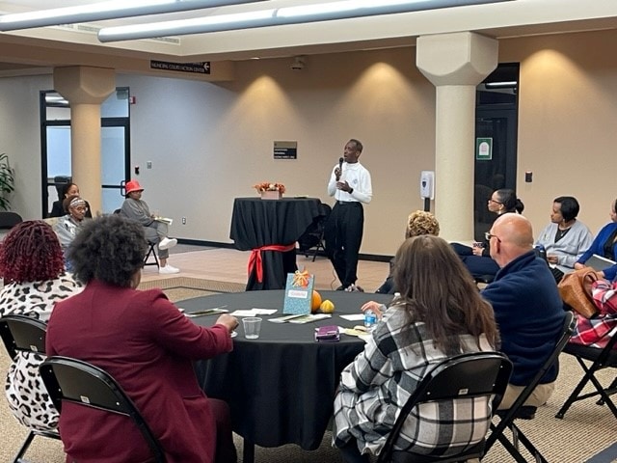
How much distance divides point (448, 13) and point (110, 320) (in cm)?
675

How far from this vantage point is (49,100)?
16.4m

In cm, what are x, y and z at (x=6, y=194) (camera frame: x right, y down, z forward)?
(-606, -74, 1698)

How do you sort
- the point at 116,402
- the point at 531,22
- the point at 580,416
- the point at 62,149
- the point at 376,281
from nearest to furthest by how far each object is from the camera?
the point at 116,402, the point at 580,416, the point at 531,22, the point at 376,281, the point at 62,149

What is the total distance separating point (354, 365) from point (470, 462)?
1.01m

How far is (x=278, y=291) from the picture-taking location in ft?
15.0

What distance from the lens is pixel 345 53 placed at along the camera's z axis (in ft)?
40.2

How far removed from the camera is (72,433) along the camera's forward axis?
2826 mm

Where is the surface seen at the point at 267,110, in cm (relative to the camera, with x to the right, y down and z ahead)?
(-64, -190, 1329)

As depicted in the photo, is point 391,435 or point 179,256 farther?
point 179,256

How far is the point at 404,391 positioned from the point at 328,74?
10.1m

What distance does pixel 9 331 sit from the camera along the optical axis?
3455 mm

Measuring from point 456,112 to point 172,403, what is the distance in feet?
22.6

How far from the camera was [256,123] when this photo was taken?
44.1ft

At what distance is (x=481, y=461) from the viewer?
4102 millimetres

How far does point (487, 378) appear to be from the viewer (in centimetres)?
284

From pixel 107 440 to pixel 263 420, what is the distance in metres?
0.78

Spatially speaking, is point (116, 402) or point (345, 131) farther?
point (345, 131)

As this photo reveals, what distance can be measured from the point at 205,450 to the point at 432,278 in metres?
0.98

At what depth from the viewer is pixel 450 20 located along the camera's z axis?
28.2ft

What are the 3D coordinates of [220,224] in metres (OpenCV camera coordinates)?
(-1.45, -0.12, 13.97)

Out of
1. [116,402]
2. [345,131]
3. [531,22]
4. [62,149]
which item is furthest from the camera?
[62,149]

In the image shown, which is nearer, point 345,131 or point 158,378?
point 158,378
